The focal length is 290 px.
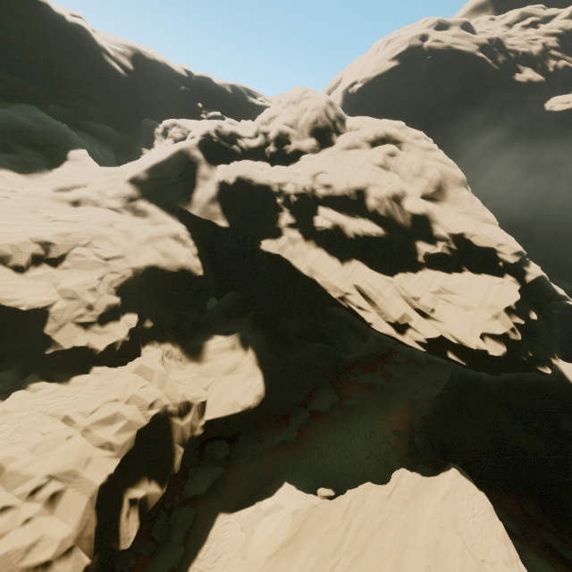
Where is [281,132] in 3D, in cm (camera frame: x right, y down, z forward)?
(-43, -1632, 3045)

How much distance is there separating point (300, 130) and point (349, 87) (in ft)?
154

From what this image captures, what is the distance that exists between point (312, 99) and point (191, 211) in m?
18.9

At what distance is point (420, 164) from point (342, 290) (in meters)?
13.7

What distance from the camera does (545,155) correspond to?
52469 millimetres

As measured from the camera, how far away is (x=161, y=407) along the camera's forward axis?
652 inches

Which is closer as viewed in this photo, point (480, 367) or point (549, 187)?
point (480, 367)

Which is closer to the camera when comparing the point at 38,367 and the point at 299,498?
the point at 38,367

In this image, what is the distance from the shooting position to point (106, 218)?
880 inches

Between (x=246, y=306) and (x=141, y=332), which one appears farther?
(x=246, y=306)

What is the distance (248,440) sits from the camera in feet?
71.4

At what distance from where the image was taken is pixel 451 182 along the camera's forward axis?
23.0m

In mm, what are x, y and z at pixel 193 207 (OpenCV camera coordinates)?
(-8738, -7387, 27016)

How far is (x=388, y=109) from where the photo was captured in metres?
62.0

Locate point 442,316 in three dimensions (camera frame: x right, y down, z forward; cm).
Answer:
(953, 187, 1738)

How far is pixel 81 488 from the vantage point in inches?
471

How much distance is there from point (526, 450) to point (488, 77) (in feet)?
211

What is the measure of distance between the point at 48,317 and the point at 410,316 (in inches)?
826

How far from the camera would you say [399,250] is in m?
21.2

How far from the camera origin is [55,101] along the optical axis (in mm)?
34750

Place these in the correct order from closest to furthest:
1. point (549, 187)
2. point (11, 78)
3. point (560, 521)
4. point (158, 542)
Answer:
point (158, 542) < point (560, 521) < point (11, 78) < point (549, 187)

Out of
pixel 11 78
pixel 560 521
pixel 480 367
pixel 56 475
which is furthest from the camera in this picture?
pixel 11 78

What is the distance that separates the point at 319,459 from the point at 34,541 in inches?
710
